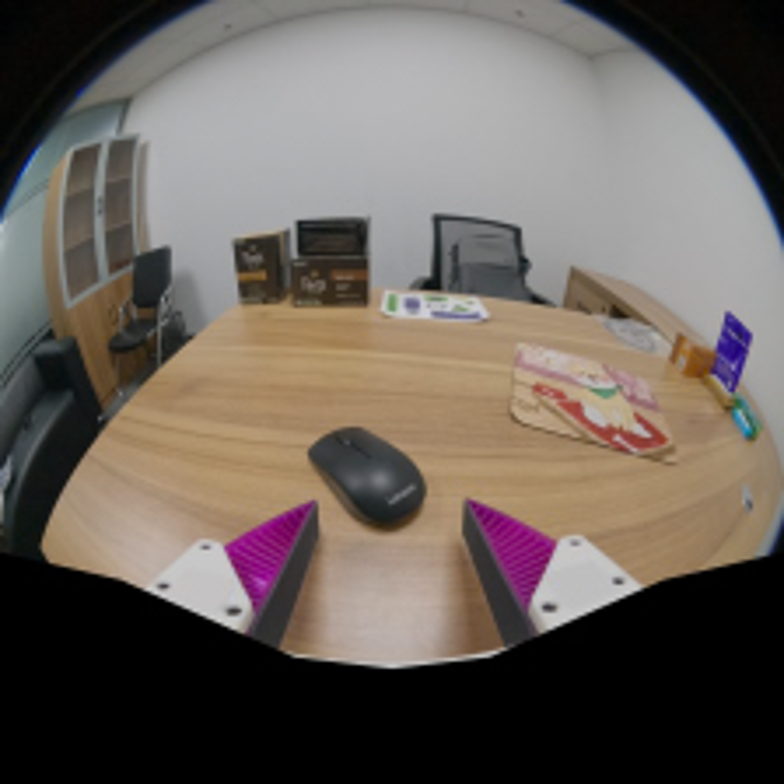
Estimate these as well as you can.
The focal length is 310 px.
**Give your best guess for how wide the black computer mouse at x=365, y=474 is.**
6.0 cm

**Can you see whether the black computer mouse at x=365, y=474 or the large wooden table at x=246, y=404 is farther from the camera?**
The large wooden table

